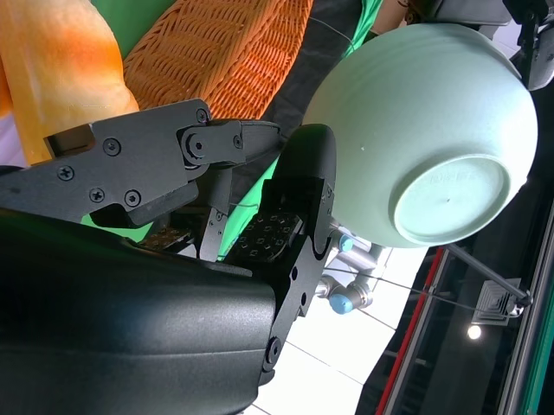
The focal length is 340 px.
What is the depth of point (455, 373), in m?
3.11
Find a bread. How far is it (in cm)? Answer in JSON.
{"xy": [61, 70], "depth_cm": 12.1}
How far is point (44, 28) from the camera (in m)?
0.12
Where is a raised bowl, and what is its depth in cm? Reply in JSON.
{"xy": [424, 139], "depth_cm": 22.0}
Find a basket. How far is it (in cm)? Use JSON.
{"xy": [217, 52], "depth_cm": 25.7}
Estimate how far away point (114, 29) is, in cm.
24.8
